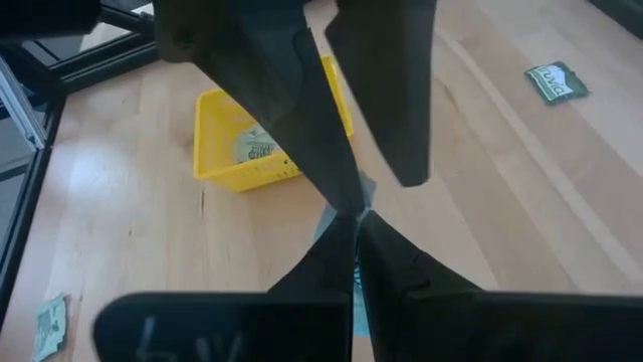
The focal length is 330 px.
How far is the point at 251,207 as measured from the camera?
1.103ft

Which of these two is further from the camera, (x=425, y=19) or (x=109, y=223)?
(x=109, y=223)

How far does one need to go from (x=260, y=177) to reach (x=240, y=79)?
222mm

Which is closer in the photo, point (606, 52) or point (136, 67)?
point (606, 52)

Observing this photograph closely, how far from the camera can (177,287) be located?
30.9 centimetres

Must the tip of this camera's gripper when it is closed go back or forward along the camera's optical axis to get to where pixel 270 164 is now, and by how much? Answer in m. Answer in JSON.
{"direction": "forward", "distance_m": 0.191}

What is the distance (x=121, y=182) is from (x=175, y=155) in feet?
0.25

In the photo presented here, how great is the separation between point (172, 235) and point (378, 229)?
0.31 metres

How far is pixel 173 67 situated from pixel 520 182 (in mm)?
490

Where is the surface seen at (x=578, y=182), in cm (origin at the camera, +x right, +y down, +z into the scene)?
(21.9, 0.2, 27.3)

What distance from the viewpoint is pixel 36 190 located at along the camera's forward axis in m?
0.43

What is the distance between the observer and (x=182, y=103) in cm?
44.9

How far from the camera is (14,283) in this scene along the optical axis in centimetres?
36.3

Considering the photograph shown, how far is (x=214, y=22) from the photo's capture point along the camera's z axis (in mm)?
96

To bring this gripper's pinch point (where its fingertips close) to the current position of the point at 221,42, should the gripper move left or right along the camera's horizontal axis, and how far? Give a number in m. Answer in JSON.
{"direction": "left", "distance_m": 0.041}

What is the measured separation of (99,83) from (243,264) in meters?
0.44

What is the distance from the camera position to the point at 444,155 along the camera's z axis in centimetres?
31.6

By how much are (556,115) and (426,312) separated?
1.127ft

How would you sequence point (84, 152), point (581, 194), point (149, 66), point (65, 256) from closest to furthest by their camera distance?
point (581, 194) → point (65, 256) → point (84, 152) → point (149, 66)

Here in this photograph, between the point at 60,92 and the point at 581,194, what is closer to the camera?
the point at 581,194

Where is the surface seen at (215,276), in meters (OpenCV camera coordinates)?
(-0.100, 0.091, 0.306)

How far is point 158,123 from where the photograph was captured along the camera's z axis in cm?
44.0

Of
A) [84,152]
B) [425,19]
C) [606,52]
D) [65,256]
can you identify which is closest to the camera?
[425,19]

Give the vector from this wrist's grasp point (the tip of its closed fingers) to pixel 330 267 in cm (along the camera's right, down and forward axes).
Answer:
(-0.9, 0.0, -4.1)

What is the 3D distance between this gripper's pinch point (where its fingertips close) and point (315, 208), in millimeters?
210

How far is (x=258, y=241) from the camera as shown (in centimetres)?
31.4

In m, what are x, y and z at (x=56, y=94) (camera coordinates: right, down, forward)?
(-0.428, -0.139, 0.519)
